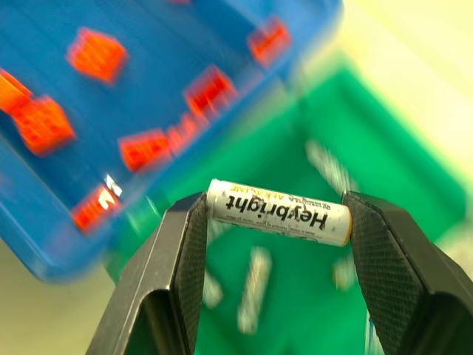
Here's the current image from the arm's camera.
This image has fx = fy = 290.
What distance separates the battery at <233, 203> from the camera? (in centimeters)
about 9.7 centimeters
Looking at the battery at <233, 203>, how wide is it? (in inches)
about 0.5 inches
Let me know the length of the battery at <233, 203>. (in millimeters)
about 48 millimeters
